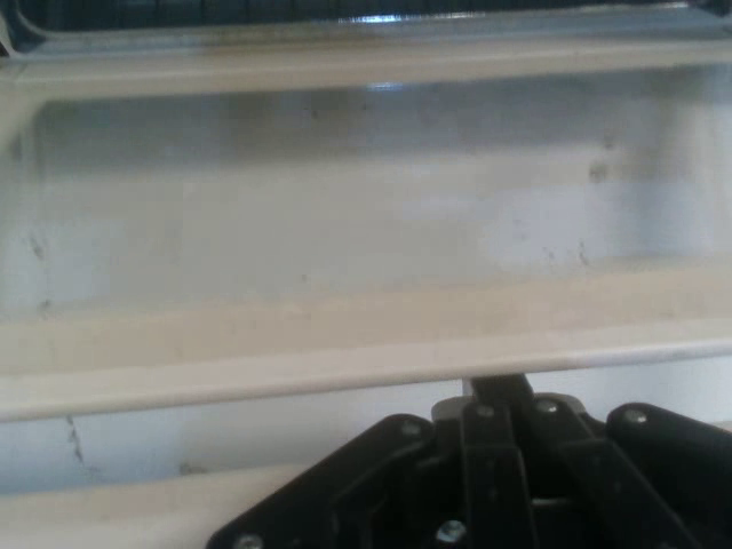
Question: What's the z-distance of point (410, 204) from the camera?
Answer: Approximately 38.2 centimetres

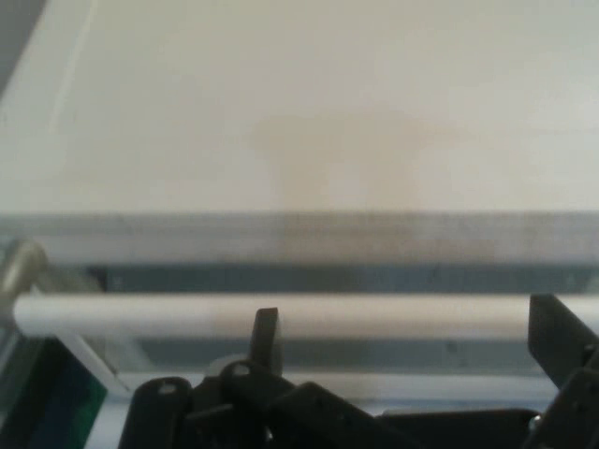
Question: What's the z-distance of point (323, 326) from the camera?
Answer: Approximately 27.2 centimetres

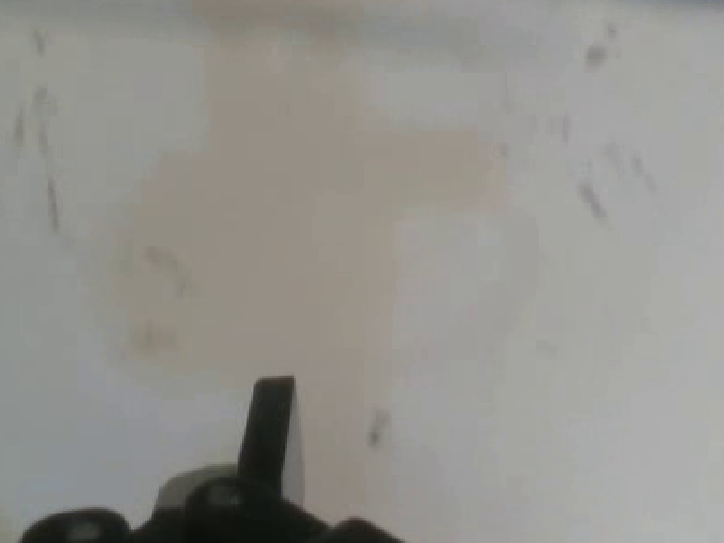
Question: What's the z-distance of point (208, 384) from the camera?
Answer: Approximately 50.6 centimetres

